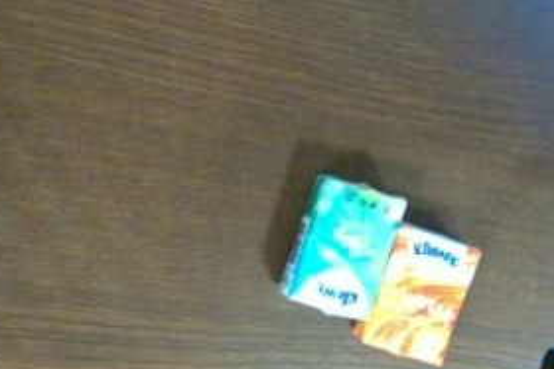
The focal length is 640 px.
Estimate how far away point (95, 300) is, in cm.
38.6
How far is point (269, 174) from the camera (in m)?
0.394
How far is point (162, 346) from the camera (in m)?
0.391
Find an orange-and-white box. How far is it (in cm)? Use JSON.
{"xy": [430, 269], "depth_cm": 37.4}
